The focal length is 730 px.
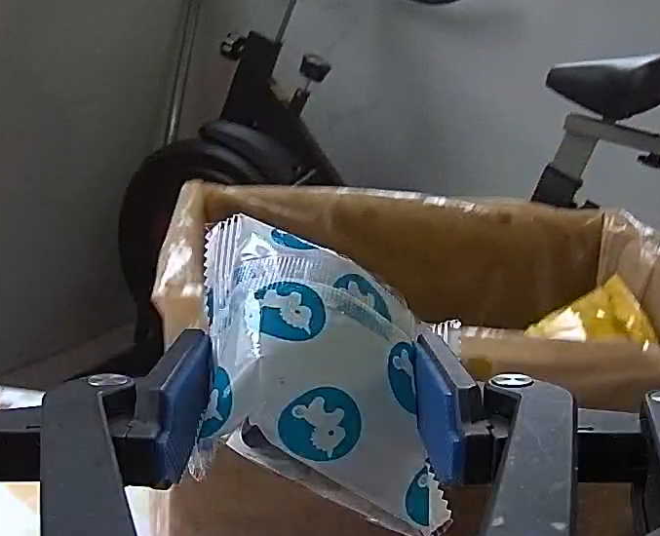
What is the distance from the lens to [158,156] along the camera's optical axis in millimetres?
1440

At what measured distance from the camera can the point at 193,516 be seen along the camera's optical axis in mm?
298

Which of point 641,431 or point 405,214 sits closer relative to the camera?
point 641,431

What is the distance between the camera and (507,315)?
0.501m

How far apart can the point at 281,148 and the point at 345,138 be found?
0.279m

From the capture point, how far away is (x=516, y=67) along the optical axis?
134.3 cm

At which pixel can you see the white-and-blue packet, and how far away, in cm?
(321, 365), 13.9 cm

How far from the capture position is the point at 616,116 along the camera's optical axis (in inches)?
39.25

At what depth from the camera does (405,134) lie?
149.4 centimetres

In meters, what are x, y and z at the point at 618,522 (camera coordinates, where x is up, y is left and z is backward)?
(-0.124, -0.136, -0.314)

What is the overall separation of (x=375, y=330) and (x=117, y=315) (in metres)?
1.679

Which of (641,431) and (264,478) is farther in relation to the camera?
(264,478)

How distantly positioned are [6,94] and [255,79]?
0.476m

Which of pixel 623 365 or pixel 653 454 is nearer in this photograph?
pixel 653 454

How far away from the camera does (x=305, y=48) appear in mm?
1556

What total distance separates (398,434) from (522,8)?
1327 millimetres

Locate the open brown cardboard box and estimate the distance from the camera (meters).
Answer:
(526, 267), 0.493 meters

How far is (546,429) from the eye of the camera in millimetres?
92

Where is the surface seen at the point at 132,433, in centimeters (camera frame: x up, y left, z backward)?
(-2.5, 2.8, -10.3)
